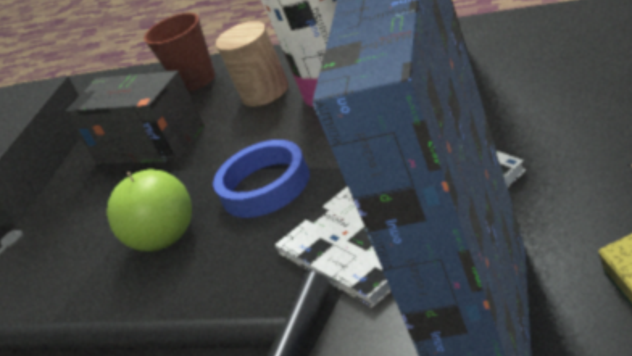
The depth of point (107, 132) is 113.6 cm.
The camera sees point (139, 81) at a depth of 113.4 cm.
From the lens, the box at (136, 118) is about 110.0 cm away.
From the lens, point (255, 29) is about 113.8 cm away.
The range from the camera to point (97, 84) is 116.6 cm.
Point (540, 165) sits 88.8 cm from the camera.
The distance from point (139, 81) to the box at (136, 118) is 5.6 cm.
Straight-line distance, point (540, 165) to point (97, 84): 54.5 cm.
